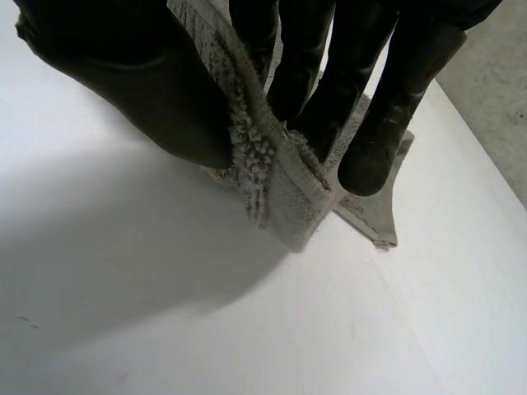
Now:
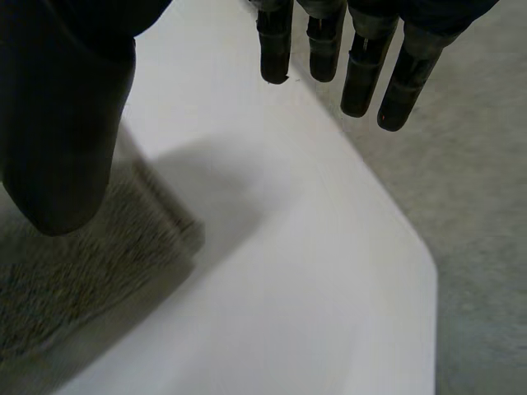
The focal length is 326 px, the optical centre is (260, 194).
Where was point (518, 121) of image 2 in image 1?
out of view
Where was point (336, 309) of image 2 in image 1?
out of view
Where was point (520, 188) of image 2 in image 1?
out of view
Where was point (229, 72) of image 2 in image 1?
[452, 153]
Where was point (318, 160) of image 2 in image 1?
[517, 233]
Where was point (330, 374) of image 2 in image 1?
out of view
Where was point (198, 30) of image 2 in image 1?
[431, 120]
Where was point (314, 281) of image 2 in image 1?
out of view
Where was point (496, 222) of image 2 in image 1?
out of view
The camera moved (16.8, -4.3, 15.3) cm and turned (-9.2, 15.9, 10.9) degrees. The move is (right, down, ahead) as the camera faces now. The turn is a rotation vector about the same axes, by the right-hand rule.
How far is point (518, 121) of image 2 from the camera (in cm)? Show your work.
In image 1: out of view, so can't triangulate
Depth ≈ 43.3 cm
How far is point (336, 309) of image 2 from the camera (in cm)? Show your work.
In image 1: out of view, so can't triangulate
Depth ≈ 30.6 cm
